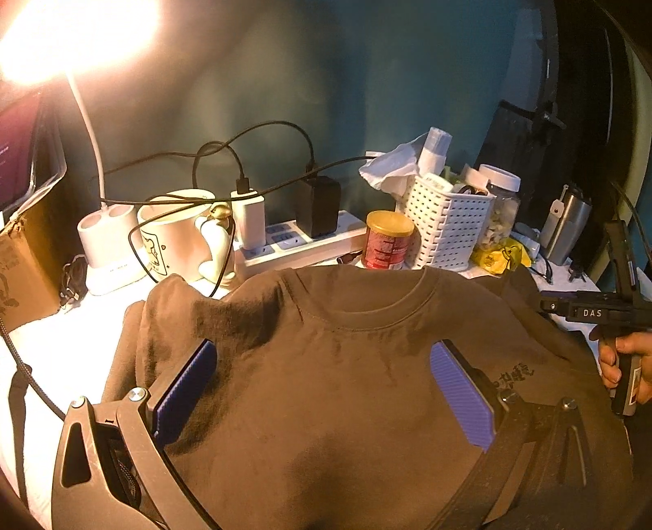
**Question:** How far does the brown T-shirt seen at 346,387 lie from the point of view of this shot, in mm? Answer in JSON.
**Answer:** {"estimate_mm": 176}

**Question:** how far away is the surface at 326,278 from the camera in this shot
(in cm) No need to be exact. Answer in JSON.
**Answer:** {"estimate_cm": 25}

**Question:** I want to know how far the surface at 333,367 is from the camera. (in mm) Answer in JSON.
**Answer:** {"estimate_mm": 190}

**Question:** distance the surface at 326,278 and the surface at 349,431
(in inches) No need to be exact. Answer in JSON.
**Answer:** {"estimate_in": 6}

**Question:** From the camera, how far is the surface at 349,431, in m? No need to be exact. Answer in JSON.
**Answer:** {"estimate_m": 0.15}

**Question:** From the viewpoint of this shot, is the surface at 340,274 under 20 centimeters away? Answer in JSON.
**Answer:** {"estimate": false}

